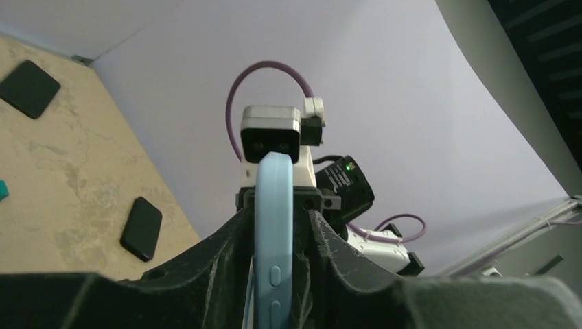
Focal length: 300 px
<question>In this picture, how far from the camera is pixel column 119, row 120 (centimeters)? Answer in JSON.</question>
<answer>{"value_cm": 78}</answer>
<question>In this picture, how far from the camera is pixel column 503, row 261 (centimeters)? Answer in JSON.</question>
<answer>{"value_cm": 81}</answer>
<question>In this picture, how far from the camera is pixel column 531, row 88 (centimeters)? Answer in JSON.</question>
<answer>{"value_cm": 211}</answer>
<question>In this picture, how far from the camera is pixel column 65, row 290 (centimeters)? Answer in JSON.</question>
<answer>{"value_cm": 3}</answer>
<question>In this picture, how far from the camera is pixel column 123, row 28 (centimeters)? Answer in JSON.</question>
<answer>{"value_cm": 78}</answer>
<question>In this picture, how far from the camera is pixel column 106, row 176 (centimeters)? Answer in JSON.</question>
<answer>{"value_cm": 61}</answer>
